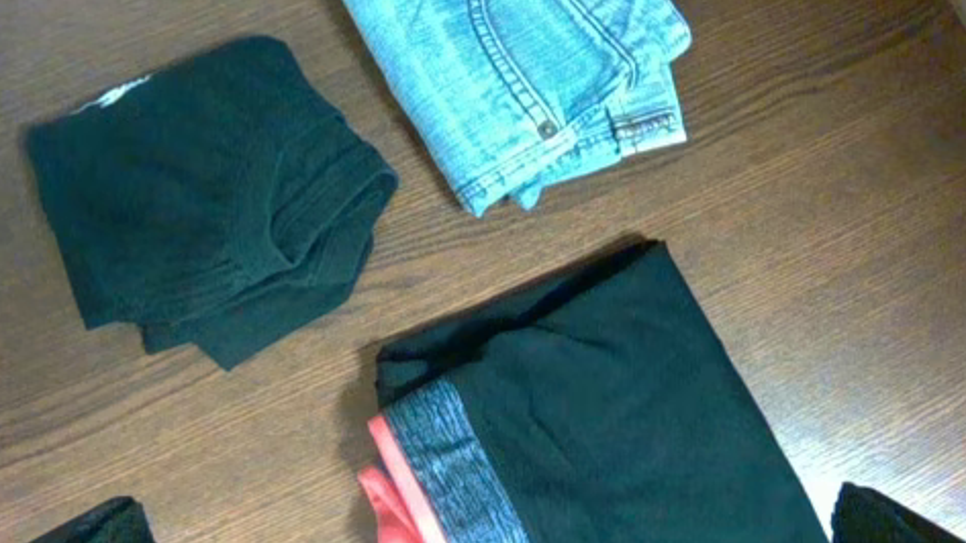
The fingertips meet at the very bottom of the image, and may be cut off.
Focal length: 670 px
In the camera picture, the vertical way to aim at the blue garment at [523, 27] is up.
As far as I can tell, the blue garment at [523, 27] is 35.3cm from the camera.
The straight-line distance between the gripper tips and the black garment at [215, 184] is 28.7cm.
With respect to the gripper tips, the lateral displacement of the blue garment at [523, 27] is 2.9cm to the right.
